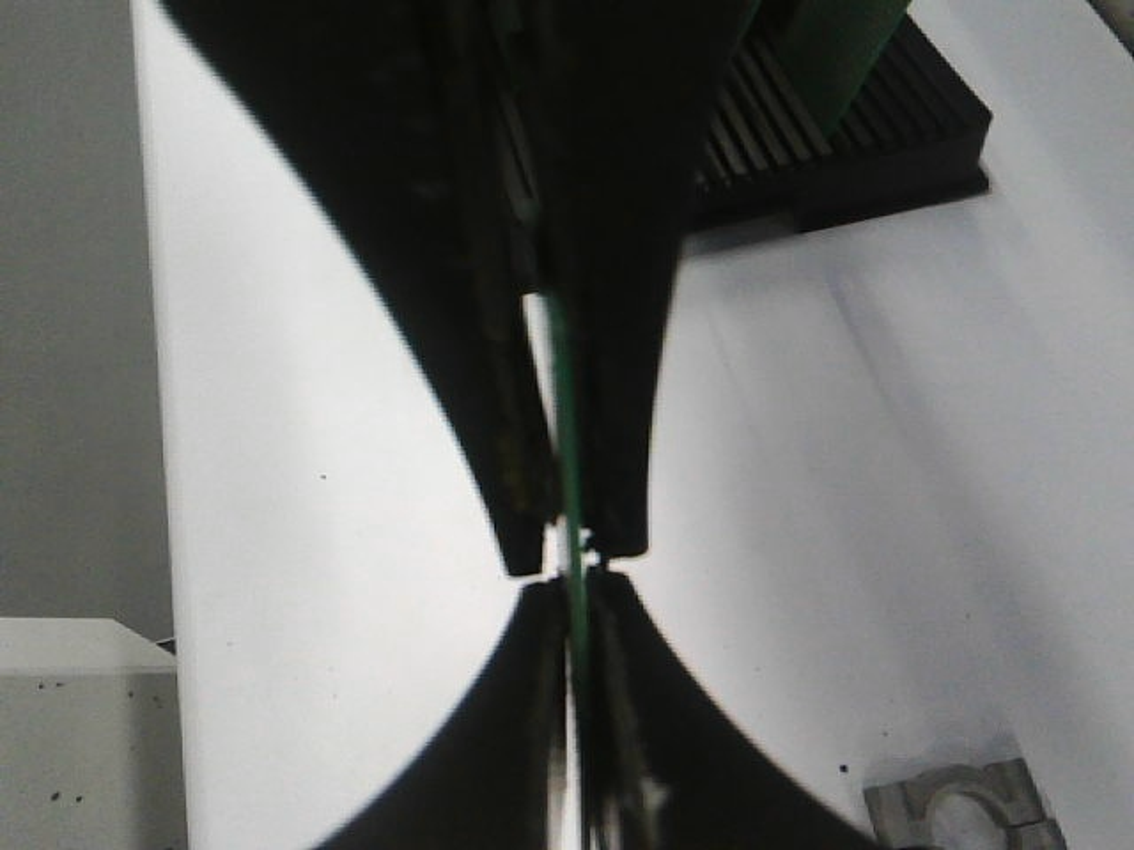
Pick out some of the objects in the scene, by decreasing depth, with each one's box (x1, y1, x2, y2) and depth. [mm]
black slotted rack: [693, 18, 992, 230], 373 mm
gray metal bracket: [865, 758, 1067, 850], 277 mm

